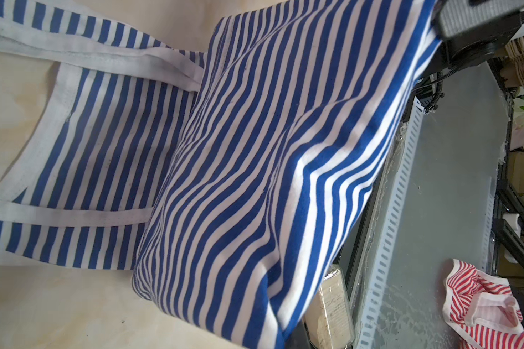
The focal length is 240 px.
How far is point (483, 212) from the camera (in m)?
0.586
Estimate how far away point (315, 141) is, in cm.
8.5
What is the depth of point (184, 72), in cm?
22.6
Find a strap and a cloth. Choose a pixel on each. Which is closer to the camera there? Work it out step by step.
Strap: at (22, 26), depth ≈ 17.3 cm
Cloth: at (481, 311), depth ≈ 47.3 cm
Compare the depths: 17.3 < 47.3
Closer to the camera: strap
